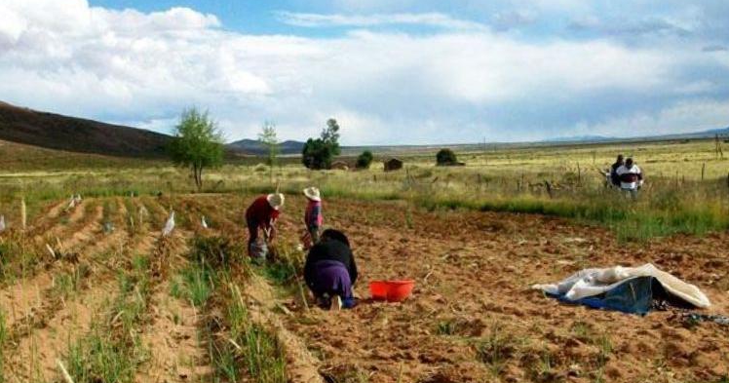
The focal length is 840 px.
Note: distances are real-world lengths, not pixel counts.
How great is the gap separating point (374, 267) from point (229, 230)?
5615mm

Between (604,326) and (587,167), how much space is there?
1944 inches

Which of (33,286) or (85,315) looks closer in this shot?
(85,315)

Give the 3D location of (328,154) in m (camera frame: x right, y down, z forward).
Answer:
(-3.29, -3.42, 78.04)

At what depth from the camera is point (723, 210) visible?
54.6 feet

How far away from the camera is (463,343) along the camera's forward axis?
290 inches

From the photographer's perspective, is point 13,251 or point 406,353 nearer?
point 406,353

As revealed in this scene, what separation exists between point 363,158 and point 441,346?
2594 inches

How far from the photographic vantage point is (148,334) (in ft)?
24.9

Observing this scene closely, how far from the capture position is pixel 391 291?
31.7 ft

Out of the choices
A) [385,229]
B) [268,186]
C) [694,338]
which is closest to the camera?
[694,338]

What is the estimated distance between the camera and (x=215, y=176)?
2317 inches

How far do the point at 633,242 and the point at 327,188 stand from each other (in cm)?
1842

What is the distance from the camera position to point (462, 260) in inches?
520

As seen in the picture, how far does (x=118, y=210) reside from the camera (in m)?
25.0

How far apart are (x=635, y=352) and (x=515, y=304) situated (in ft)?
7.87

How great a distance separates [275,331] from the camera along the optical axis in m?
7.23

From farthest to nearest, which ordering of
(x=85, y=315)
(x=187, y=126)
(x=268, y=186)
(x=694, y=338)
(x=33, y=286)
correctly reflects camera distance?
(x=187, y=126) > (x=268, y=186) > (x=33, y=286) > (x=85, y=315) > (x=694, y=338)

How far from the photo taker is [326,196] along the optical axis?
3118cm

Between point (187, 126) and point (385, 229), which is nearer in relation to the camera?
point (385, 229)

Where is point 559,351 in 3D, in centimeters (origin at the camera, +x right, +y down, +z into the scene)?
(158, 130, 686)

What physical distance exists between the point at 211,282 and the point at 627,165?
12077mm

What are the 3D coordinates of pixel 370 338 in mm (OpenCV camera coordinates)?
(58, 1350, 7749)
